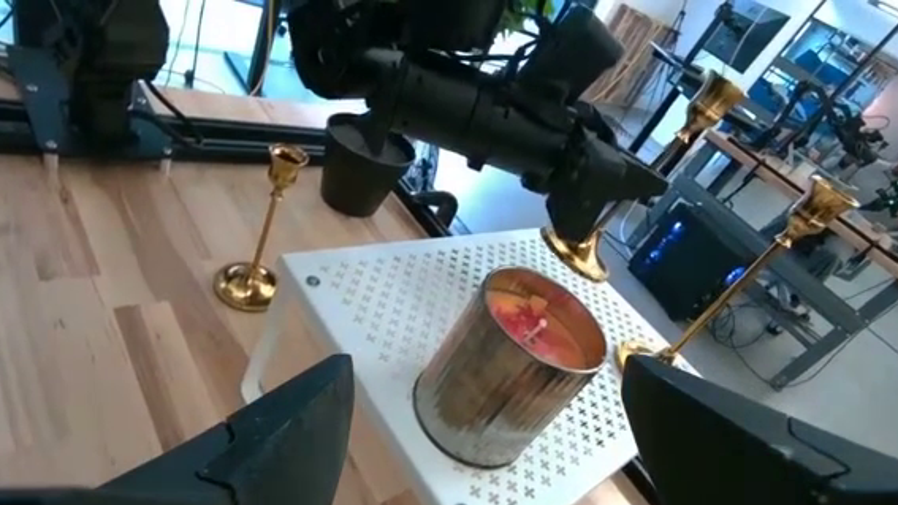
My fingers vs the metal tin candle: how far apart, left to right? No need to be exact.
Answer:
22 mm right.
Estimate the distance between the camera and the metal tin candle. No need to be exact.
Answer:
241 mm.
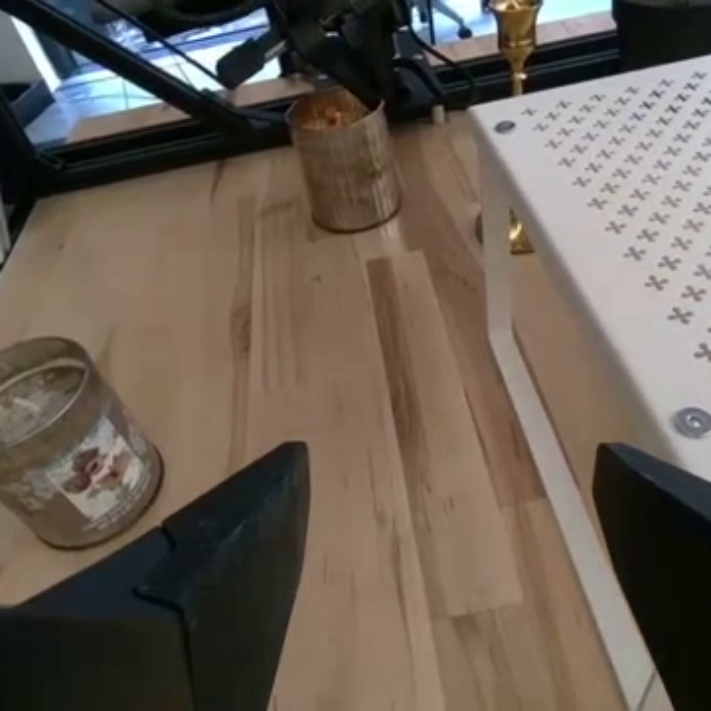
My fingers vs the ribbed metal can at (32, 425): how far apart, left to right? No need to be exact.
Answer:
196 mm left.
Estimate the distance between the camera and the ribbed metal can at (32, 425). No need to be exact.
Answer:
316 mm.
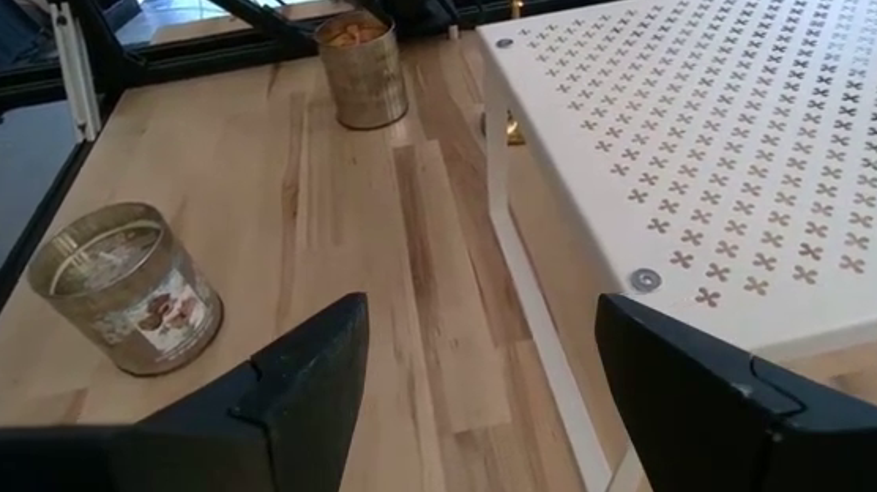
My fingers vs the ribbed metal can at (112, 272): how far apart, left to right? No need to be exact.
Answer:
214 mm left.
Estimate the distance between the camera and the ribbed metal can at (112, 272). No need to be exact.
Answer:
310 mm.
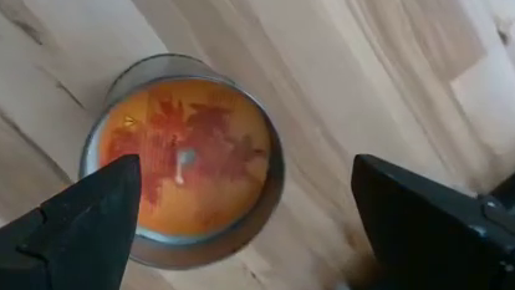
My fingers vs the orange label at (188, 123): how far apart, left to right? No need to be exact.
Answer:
22 mm left.
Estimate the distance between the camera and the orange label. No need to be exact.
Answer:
159 mm.
